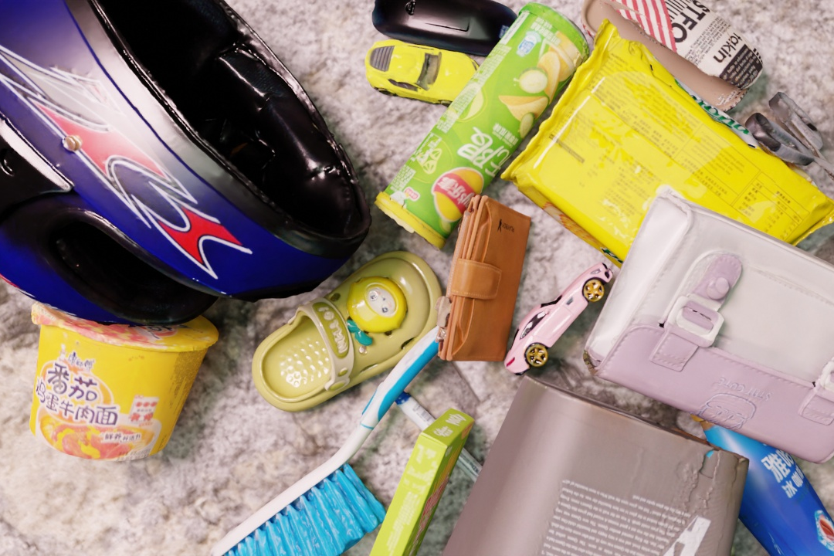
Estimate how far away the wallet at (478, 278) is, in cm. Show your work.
Opposite edges: (496, 200), (465, 361)
Actual span across the view ≈ 13.5 cm
Span in the image = sqrt((496 - 465)^2 + (361 - 200)^2) = 164 px
Focal length ≈ 710 px
Distance from the camera = focal length * actual span / span in the image = 710 * 13.5 / 164 = 58.4 cm
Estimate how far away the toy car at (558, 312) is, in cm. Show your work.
Opposite edges: (602, 263), (508, 370)
Actual span across the view ≈ 12.2 cm
Span in the image = sqrt((602 - 508)^2 + (370 - 263)^2) = 142 px
Distance from the camera = focal length * actual span / span in the image = 710 * 12.2 / 142 = 61.0 cm
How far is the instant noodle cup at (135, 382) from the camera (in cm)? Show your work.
Opposite edges: (38, 338), (218, 338)
Actual span across the view ≈ 15.2 cm
Span in the image = 218 - 38 = 180 px
Distance from the camera = focal length * actual span / span in the image = 710 * 15.2 / 180 = 60.0 cm
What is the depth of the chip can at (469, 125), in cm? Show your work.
Opposite edges: (565, 17), (404, 228)
Actual span across the view ≈ 22.7 cm
Span in the image = sqrt((565 - 404)^2 + (228 - 17)^2) = 265 px
Distance from the camera = focal length * actual span / span in the image = 710 * 22.7 / 265 = 60.8 cm
